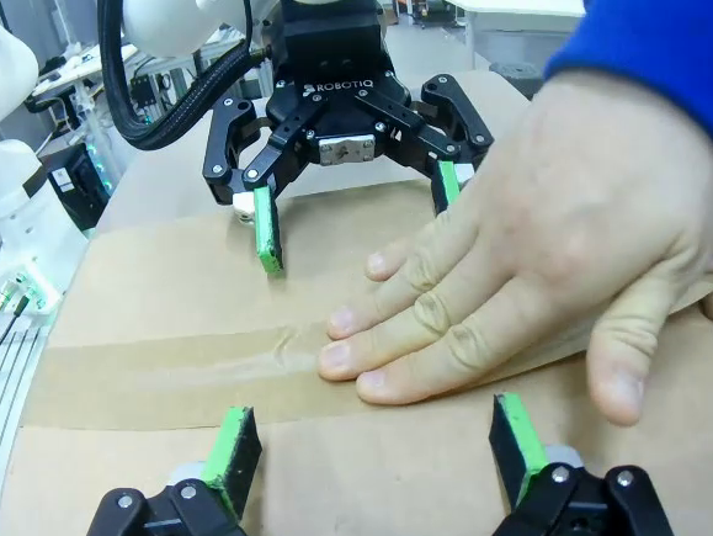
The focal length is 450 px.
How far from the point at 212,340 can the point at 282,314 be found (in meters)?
0.04

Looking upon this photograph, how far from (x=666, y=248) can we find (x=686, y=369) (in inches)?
3.85

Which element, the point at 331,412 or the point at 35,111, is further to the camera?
the point at 35,111

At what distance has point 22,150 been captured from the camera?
0.47 metres

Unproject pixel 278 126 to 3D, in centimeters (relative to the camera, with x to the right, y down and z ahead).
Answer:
(-4.1, -7.6, 22.9)

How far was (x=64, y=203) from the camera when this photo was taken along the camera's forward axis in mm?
1660

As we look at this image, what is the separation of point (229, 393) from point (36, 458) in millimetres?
103

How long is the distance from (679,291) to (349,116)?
18.6 centimetres

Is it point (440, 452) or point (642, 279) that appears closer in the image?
point (642, 279)

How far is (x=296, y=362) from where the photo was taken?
18.8 cm

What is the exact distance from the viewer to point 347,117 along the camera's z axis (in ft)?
0.78

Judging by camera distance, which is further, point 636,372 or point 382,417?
point 382,417

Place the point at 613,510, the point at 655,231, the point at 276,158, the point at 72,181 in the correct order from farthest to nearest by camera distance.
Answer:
the point at 72,181
the point at 276,158
the point at 655,231
the point at 613,510

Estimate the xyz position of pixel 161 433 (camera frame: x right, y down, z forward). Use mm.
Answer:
(-82, 69, 167)

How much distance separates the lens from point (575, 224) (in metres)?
0.12

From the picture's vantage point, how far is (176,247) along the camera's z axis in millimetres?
256

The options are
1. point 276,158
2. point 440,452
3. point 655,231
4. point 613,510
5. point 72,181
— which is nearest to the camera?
point 613,510

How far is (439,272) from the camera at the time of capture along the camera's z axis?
16.7cm

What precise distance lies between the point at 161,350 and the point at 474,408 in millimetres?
145

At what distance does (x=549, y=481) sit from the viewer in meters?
0.09

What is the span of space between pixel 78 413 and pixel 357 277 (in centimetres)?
15.3

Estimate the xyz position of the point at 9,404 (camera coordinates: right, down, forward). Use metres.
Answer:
(-0.468, 0.180, 0.451)

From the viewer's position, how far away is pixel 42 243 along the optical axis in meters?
0.52
